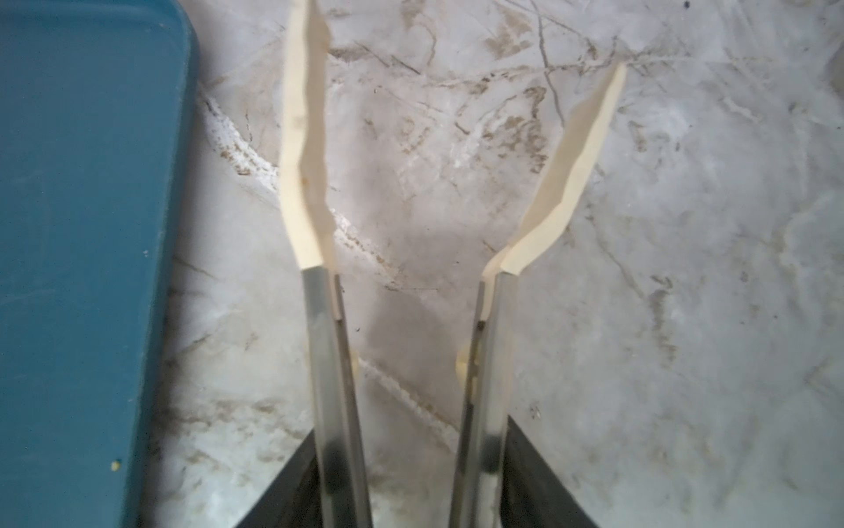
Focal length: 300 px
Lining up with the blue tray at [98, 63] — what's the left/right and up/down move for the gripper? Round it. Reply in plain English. Roughly 14 cm left and 10 cm up.
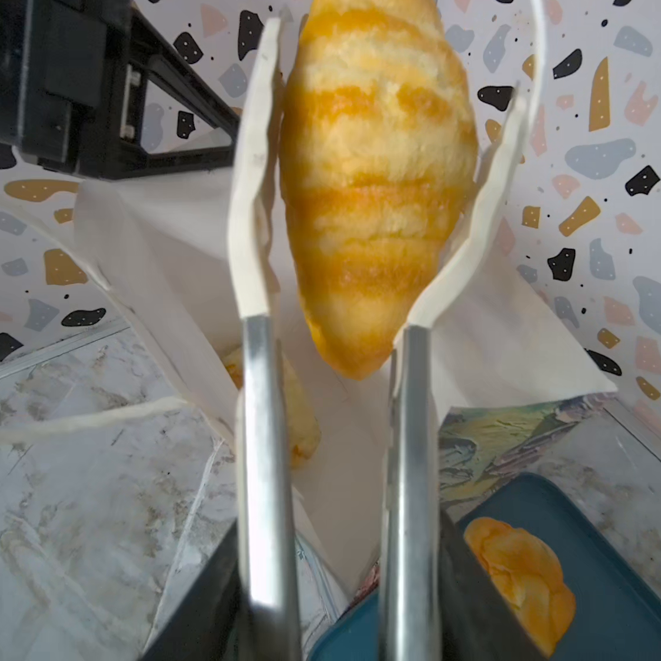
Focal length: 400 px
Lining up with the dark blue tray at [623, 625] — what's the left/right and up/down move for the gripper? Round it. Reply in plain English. Roughly 22 cm right and 26 cm down.
